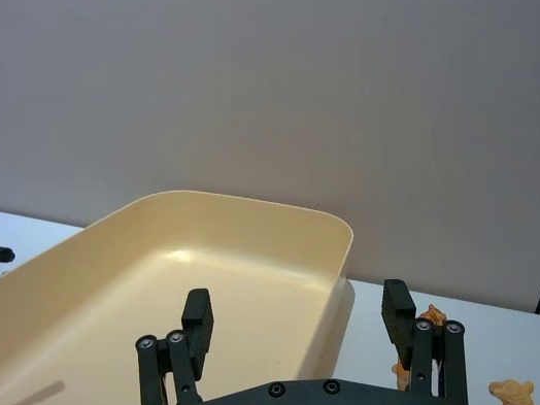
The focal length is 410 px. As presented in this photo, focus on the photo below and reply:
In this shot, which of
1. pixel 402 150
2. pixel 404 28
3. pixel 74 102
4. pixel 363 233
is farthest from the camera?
pixel 74 102

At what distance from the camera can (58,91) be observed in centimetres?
49.5

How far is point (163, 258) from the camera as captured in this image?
483mm

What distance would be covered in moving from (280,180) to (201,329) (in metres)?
0.304

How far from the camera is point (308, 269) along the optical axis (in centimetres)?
44.9

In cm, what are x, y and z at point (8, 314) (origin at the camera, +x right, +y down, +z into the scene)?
(-20.7, 8.9, 32.7)

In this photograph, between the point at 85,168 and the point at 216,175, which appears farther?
the point at 85,168

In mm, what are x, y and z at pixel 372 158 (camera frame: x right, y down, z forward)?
(105, -45, 409)

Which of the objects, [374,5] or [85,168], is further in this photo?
[85,168]

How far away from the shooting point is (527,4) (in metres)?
0.325

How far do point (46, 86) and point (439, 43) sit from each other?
0.441 metres

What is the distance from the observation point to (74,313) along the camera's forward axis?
1.262 ft

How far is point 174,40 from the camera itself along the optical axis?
16.85 inches

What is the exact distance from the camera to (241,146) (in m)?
0.450

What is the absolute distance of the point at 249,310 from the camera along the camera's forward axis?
40.6 cm

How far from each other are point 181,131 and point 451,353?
0.391 m

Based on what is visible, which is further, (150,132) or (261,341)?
(150,132)

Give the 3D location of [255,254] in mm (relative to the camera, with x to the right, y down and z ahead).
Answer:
(-17, 60, 467)

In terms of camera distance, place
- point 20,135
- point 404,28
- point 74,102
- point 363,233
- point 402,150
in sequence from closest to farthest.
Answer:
point 404,28 < point 402,150 < point 363,233 < point 74,102 < point 20,135

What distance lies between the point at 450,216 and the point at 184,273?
0.962 feet

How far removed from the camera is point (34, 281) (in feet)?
1.140

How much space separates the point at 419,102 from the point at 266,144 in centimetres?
16.2

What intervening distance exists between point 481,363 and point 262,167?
0.943 feet
